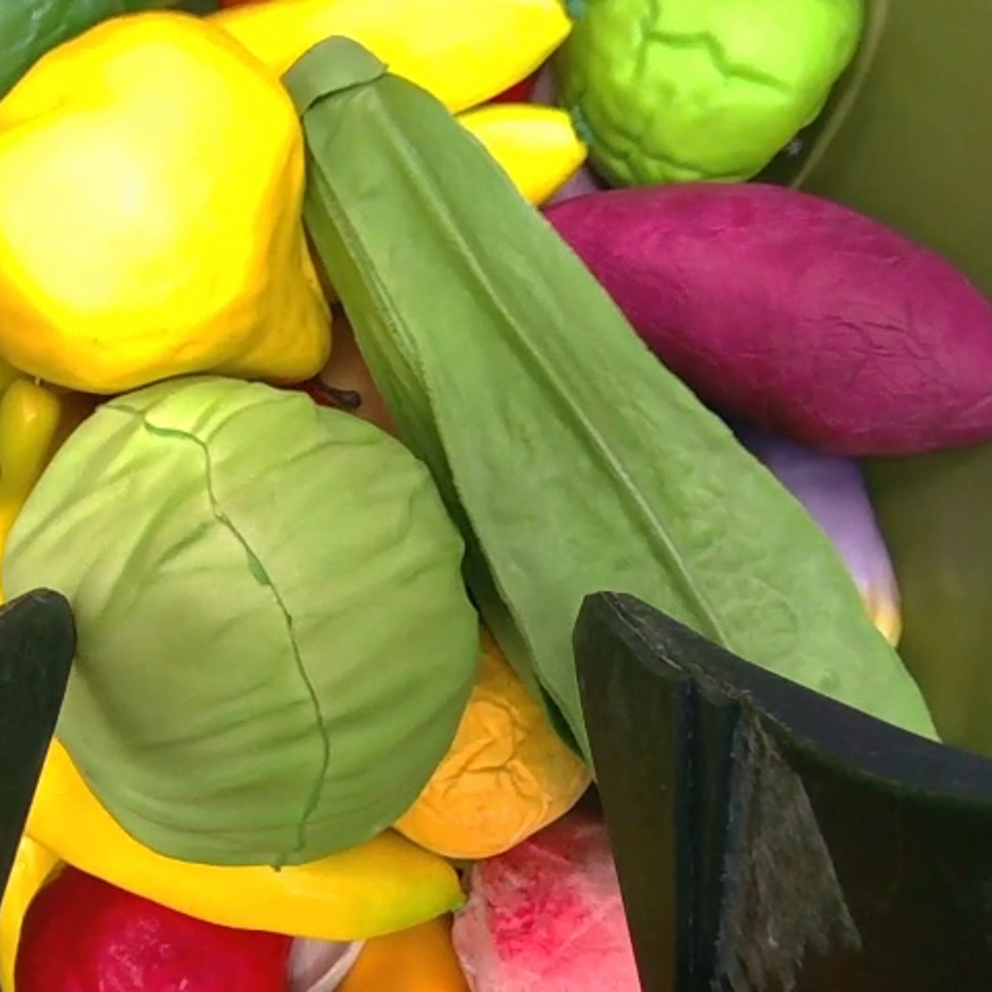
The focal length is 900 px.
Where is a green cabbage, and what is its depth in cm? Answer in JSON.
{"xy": [259, 600], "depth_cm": 14.1}
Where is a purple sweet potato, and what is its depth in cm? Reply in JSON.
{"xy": [796, 311], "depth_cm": 18.3}
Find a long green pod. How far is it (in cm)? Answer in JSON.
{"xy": [569, 457], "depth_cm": 16.5}
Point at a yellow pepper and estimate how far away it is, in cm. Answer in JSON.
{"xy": [125, 197], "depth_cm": 14.9}
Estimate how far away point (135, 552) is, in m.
0.145
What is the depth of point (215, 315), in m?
0.160
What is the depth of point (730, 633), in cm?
16.4
